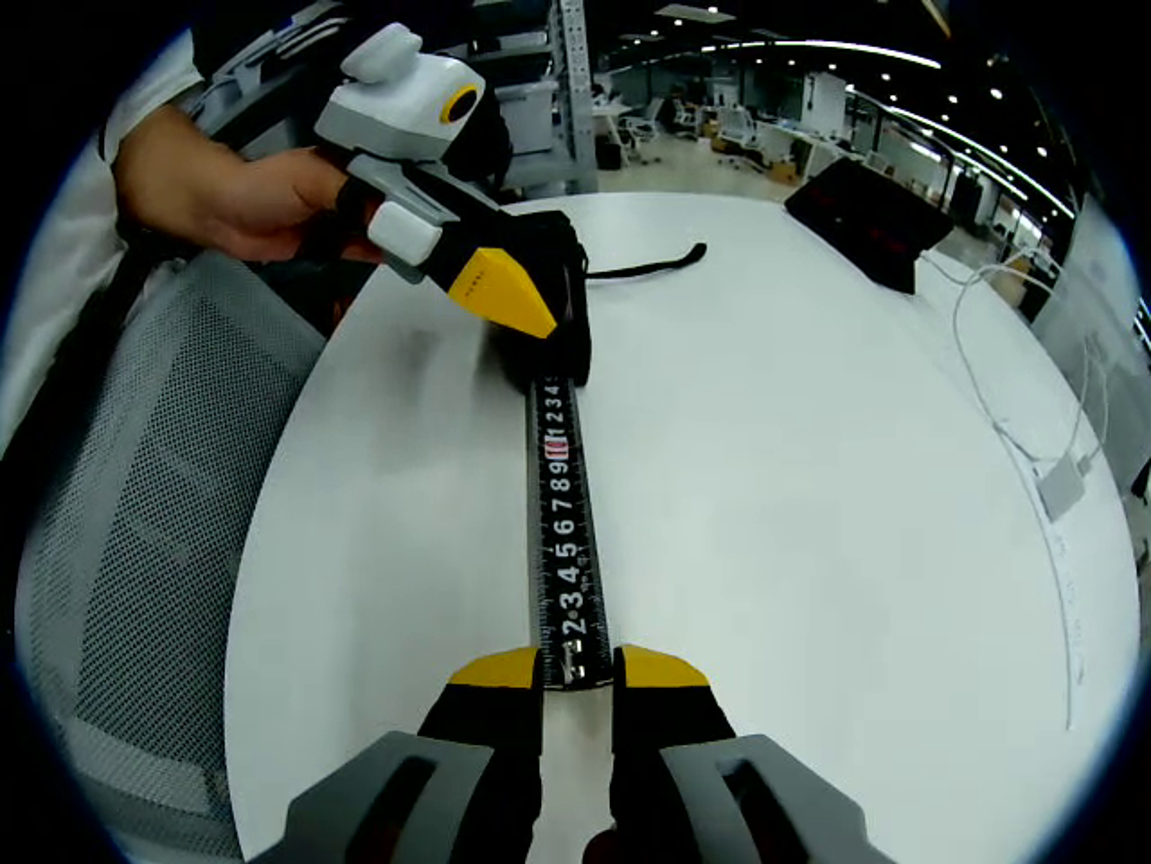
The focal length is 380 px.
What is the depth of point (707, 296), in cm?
25.6
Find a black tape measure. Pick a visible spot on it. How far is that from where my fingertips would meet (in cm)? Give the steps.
Where the fingertips would meet: at (593, 629), depth ≈ 12.5 cm
Black tape measure: at (569, 593), depth ≈ 12.0 cm
Ahead = object depth - fingertip depth = 12.0 - 12.5 = -0.5 cm
Right of the fingertips ≈ -0.8 cm
Down from the fingertips ≈ -1.6 cm
Distance = √(ahead² + right² + down²) = √((-0.5)² + (-0.8)² + (-1.6)²) = 1.9 cm
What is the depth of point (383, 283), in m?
0.331
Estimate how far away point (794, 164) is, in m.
2.539
